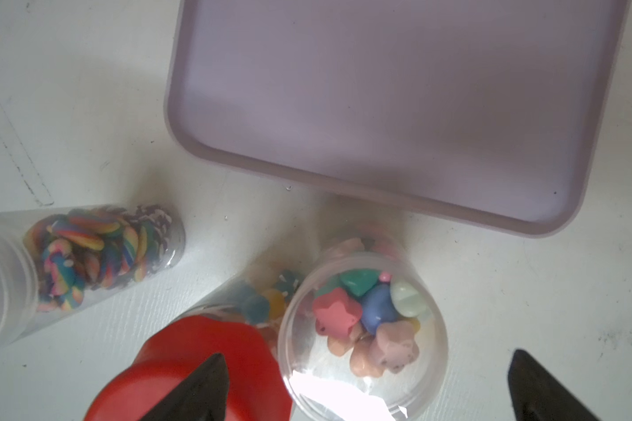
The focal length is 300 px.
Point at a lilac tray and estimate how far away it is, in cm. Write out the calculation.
Position in the image: (397, 73)
Endpoints: (179, 22), (605, 92)
Apparent size = √((605 - 179)² + (92 - 22)²) = 432 px
True size ≈ 31.7 cm
Distance from the camera = focal length · true size / apparent size = 300 · 31.7 / 432 = 22.0 cm
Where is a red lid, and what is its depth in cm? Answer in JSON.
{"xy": [196, 337], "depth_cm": 11.6}
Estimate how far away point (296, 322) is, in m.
0.135
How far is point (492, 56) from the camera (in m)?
0.218
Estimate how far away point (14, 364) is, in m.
0.234
